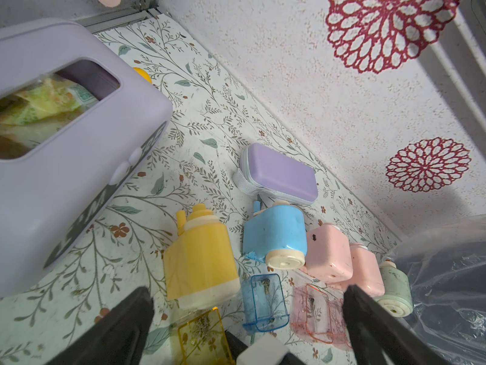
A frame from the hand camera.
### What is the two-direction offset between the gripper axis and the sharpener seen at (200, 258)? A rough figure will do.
left 4 cm and down 4 cm

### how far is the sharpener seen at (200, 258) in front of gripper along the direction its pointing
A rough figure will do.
approx. 6 cm

